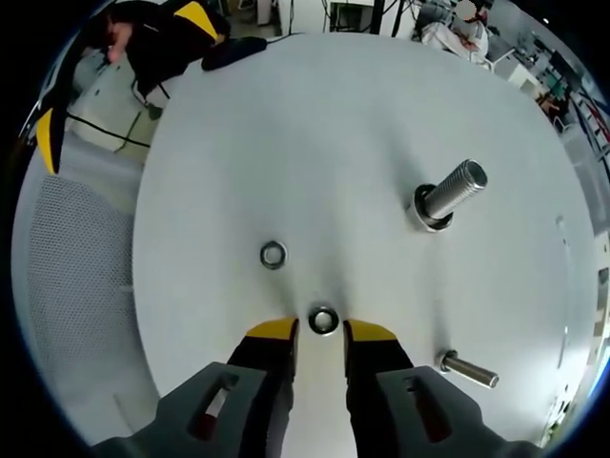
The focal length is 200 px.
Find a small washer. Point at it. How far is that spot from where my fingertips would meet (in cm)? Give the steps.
Where the fingertips would meet: pixel (318, 325), depth ≈ 12.5 cm
Small washer: pixel (274, 253), depth ≈ 13.4 cm
Forward = object depth - fingertip depth = 13.4 - 12.5 = 0.9 cm
Right of the fingertips ≈ -3.0 cm
Down from the fingertips ≈ -4.8 cm
Total distance = √(forward² + right² + down²) = √(0.9² + (-3.0)² + (-4.8)²) = 5.7 cm
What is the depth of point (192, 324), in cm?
12.1
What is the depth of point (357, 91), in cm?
17.9
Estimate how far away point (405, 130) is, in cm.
16.3
